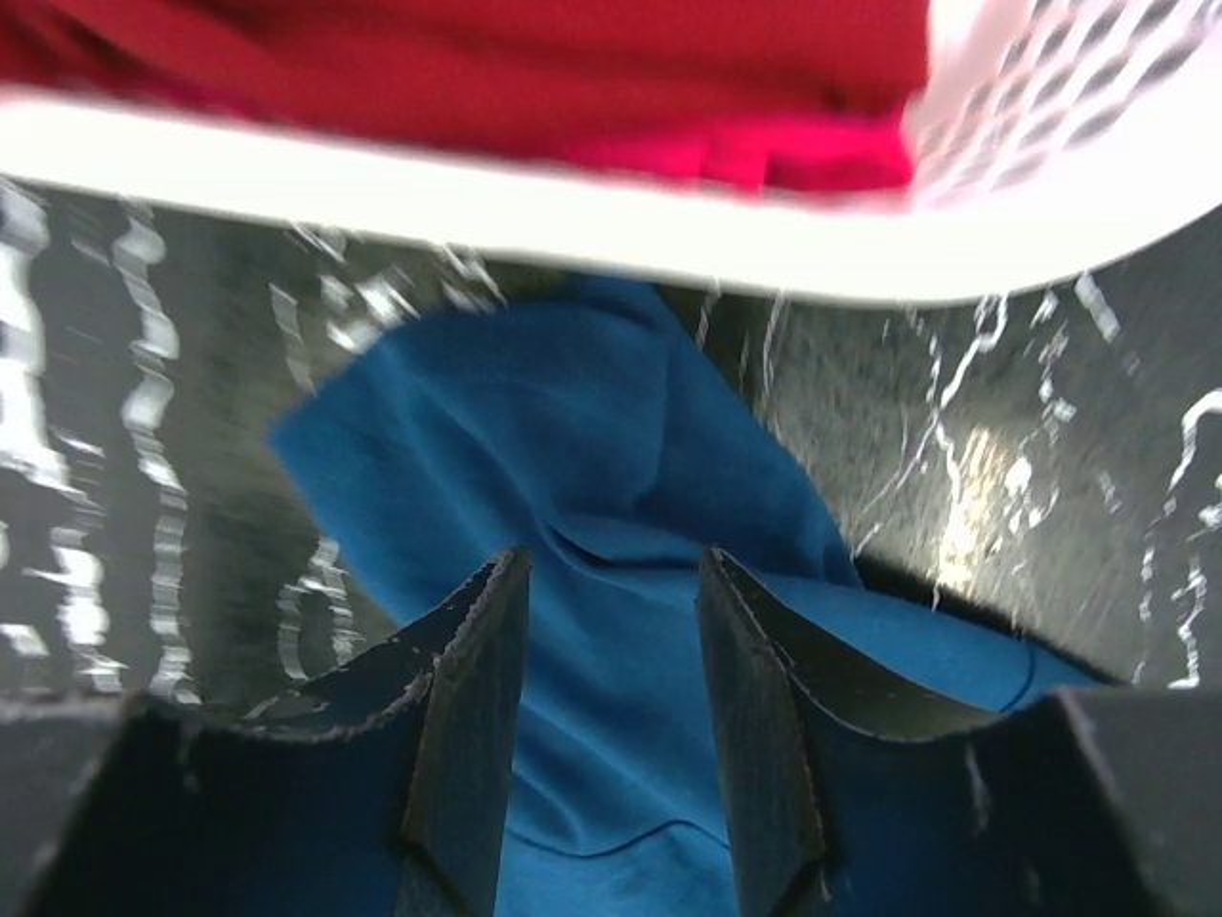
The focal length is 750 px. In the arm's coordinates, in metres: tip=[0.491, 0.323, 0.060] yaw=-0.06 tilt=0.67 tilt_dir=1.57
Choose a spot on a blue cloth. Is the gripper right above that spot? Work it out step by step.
Blue cloth: at (566, 428)
Going straight down, the gripper lands at: (617, 515)
Offset right in the picture ≈ -0.012 m
Offset up in the picture ≈ 0.021 m
Picture right, in the arm's axes = (cos(yaw), sin(yaw)) = (cos(-0.06), sin(-0.06)) = (0.998, -0.060)
Picture up, in the arm's axes = (-sin(yaw), cos(yaw)) = (0.060, 0.998)
Move = offset right · picture right + offset up · picture up = -0.012 · (0.998, -0.060) + 0.021 · (0.060, 0.998) = (-0.011, 0.022) m
Target = tip + move = (0.491, 0.323) + (-0.011, 0.022) = (0.480, 0.345) m
Length of the move = √((-0.011)² + 0.022²) = 0.025 m
Lined up (within 0.02 m)? 0.025 ≥ 0.02, so no
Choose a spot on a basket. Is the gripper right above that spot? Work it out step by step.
Basket: at (1062, 132)
Going straight down, the gripper lands at: (617, 515)
Offset right in the picture ≈ 0.070 m
Offset up in the picture ≈ 0.075 m
Picture right, in the arm's axes = (cos(yaw), sin(yaw)) = (cos(-0.06), sin(-0.06)) = (0.998, -0.060)
Picture up, in the arm's axes = (-sin(yaw), cos(yaw)) = (0.060, 0.998)
Move = offset right · picture right + offset up · picture up = 0.070 · (0.998, -0.060) + 0.075 · (0.060, 0.998) = (0.074, 0.071) m
Target = tip + move = (0.491, 0.323) + (0.074, 0.071) = (0.565, 0.394) m
Length of the move = √(0.074² + 0.071²) = 0.103 m
Lined up (within 0.02 m)? 0.103 ≥ 0.02, so no
